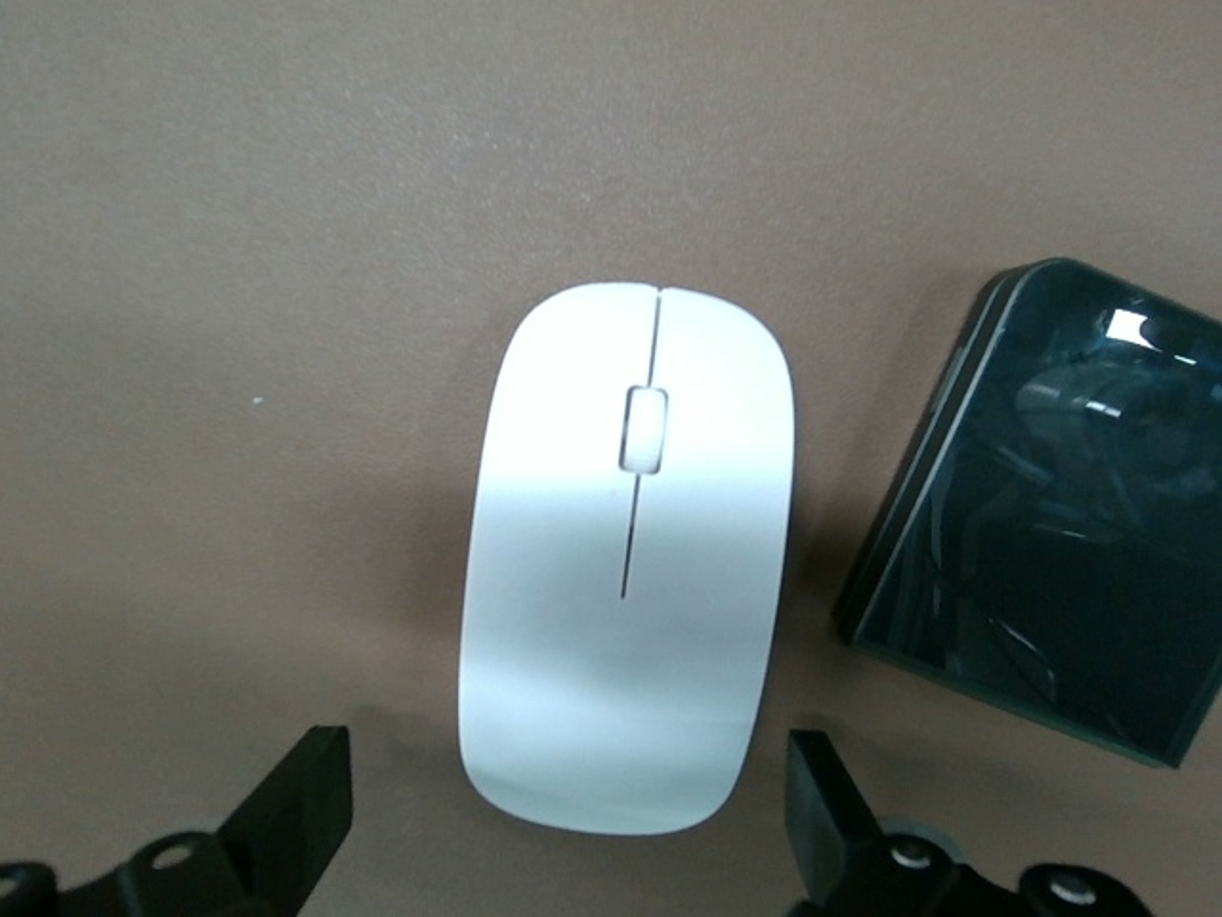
**will need to grip the mouse at pixel (631,520), how wide is it**
~5.7 centimeters

**Camera distance of the mouse at pixel (631,520)?**
~13.3 centimeters

**real length of the mouse at pixel (631,520)?**
~10.8 centimeters

